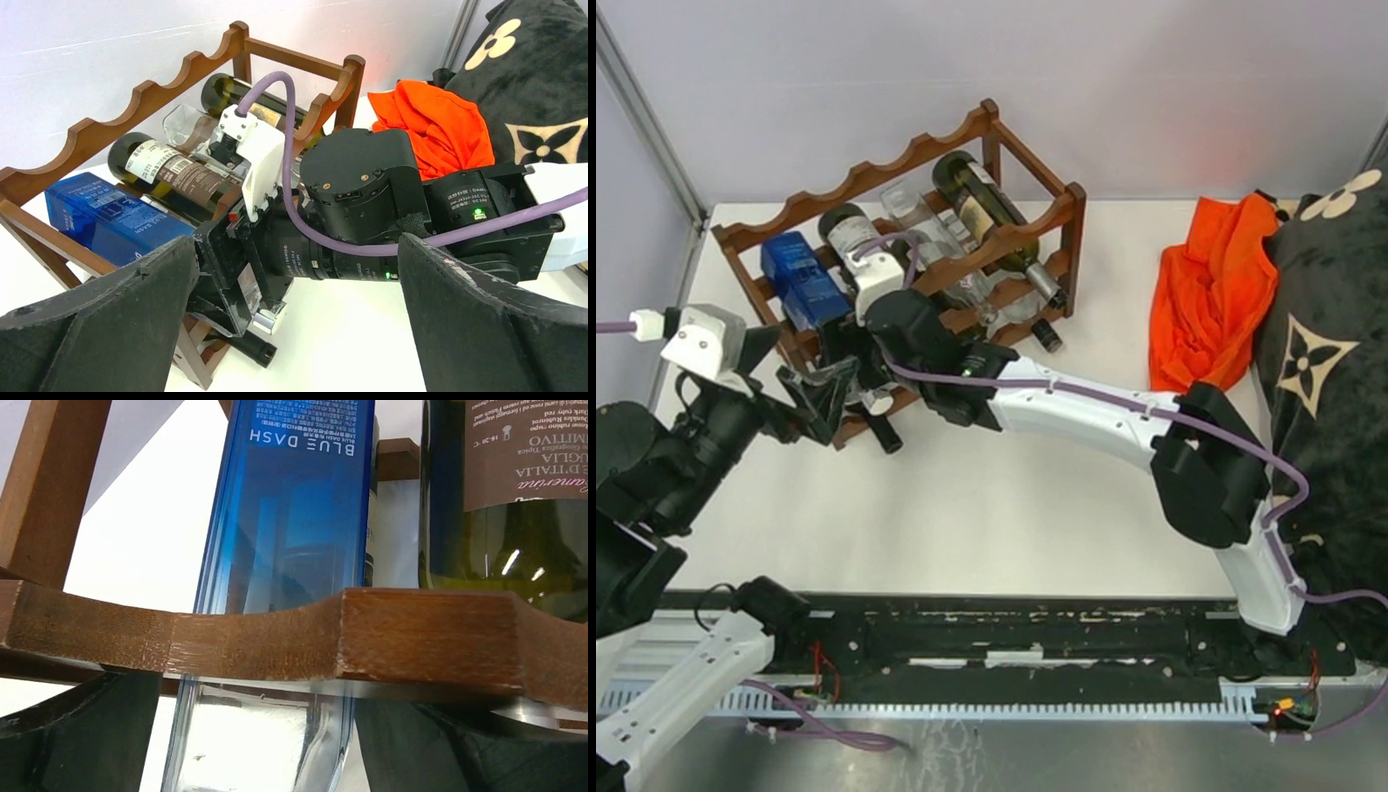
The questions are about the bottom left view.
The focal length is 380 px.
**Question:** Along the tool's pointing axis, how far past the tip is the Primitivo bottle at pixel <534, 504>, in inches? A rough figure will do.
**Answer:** 1 in

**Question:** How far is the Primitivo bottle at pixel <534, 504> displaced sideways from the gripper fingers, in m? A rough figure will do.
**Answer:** 0.10 m right

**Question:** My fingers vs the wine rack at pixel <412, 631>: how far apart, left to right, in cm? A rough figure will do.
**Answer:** 3 cm right

